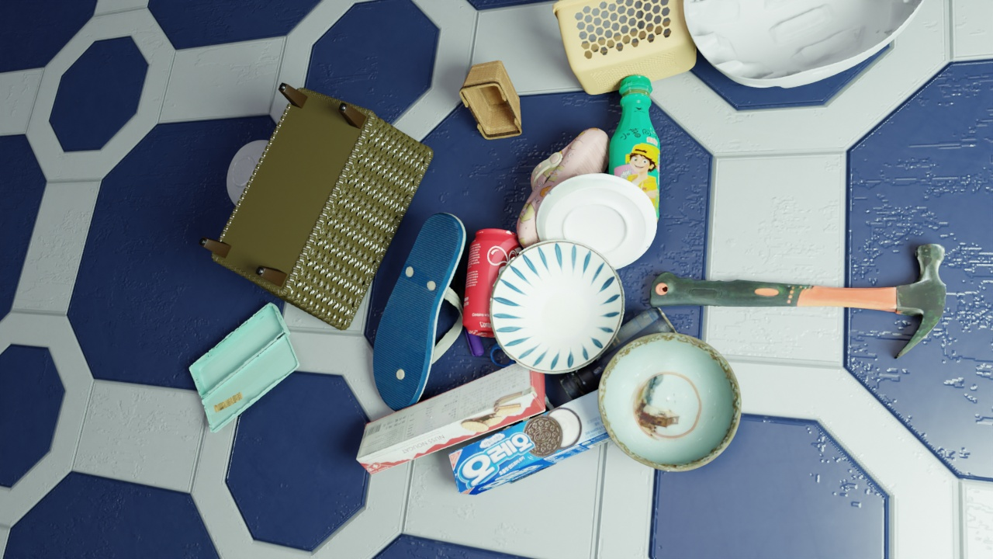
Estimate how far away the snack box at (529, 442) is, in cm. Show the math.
Edge pixels: (454, 479), (600, 417)
Actual size across the view: about 20.7 cm
Apparent size = sqrt((600 - 454)^2 + (479 - 417)^2) = 159 px
Focal length: about 710 px
Distance from the camera = focal length * actual size / apparent size = 710 * 20.7 / 159 = 92.4 cm
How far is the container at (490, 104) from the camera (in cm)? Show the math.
Edge pixels: (474, 64), (509, 137)
Actual size across the view: about 12.0 cm
Apparent size = sqrt((509 - 474)^2 + (137 - 64)^2) = 81 px
Distance from the camera = focal length * actual size / apparent size = 710 * 12.0 / 81 = 105.2 cm
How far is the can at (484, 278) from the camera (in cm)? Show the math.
Edge pixels: (499, 228), (469, 333)
Actual size across the view: about 15.3 cm
Apparent size = sqrt((499 - 469)^2 + (333 - 228)^2) = 109 px
Distance from the camera = focal length * actual size / apparent size = 710 * 15.3 / 109 = 99.7 cm
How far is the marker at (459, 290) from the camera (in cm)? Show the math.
Edge pixels: (455, 278), (479, 357)
Actual size across the view: about 12.0 cm
Apparent size = sqrt((479 - 455)^2 + (357 - 278)^2) = 83 px
Distance from the camera = focal length * actual size / apparent size = 710 * 12.0 / 83 = 102.7 cm
